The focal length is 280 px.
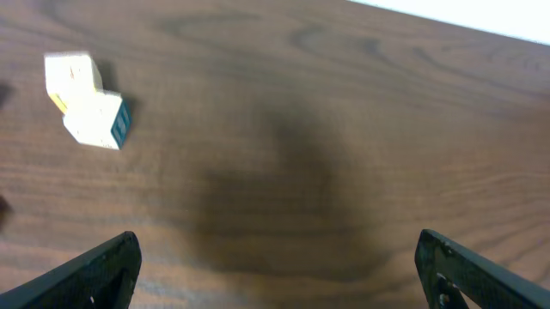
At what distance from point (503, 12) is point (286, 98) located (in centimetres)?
34.8

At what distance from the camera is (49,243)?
18.2cm

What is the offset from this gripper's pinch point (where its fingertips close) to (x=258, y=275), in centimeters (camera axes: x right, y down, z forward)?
(-1.0, 5.6, 11.0)

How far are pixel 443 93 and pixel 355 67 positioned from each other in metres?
0.119

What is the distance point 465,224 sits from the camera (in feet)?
0.879

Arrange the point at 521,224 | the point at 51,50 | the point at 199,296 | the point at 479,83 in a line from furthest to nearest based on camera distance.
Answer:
1. the point at 479,83
2. the point at 521,224
3. the point at 51,50
4. the point at 199,296

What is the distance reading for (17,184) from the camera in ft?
0.629

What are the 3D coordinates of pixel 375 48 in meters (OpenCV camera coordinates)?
(0.128, -0.130, 0.342)

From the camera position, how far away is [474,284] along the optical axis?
0.069 m

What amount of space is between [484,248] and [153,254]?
29.3cm

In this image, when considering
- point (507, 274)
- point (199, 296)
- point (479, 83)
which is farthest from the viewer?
point (479, 83)

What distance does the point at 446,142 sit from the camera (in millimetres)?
306

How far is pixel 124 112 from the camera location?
212 mm

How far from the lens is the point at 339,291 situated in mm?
214

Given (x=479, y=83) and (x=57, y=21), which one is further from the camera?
(x=479, y=83)

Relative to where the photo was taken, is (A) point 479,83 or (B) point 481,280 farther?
(A) point 479,83

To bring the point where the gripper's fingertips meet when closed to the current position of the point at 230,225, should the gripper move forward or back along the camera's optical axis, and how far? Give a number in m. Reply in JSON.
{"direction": "forward", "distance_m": 0.120}

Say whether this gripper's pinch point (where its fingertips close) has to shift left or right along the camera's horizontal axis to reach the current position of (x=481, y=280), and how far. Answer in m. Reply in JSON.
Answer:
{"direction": "right", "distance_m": 0.051}

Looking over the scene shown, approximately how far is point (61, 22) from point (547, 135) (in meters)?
0.563

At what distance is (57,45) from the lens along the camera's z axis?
24.1cm

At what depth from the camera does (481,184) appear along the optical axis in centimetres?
29.3

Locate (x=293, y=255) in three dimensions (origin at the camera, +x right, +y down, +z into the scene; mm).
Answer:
(16, 80, 217)

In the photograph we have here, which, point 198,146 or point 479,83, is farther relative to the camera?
point 479,83

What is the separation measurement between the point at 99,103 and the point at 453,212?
1.059 feet

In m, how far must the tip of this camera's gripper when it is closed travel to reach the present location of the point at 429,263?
0.051

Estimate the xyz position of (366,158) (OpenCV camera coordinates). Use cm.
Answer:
(9.2, 0.5, 27.1)

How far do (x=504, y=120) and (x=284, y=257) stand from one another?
13.17 inches
